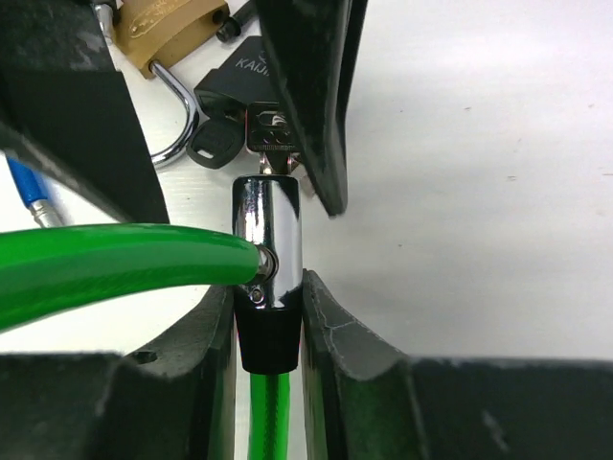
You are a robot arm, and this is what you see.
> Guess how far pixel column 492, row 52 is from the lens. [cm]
23.1
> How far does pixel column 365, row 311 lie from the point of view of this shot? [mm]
181
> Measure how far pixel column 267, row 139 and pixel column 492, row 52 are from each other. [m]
0.170
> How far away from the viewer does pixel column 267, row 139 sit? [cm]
12.3
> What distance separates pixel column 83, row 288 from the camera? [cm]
5.4
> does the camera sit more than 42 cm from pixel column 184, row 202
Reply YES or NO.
NO.
